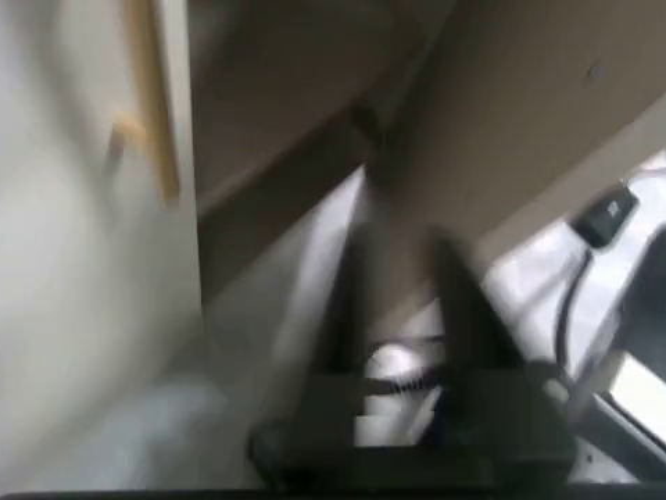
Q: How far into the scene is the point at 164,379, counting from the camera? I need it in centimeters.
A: 72.8 cm
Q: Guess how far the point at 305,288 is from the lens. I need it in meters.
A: 0.846 m
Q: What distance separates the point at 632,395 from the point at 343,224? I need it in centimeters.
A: 62.6 cm
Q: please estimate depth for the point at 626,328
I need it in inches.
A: 16.6 in
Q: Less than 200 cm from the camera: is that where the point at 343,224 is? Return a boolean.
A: True
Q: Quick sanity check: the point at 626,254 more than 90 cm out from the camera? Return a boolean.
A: True
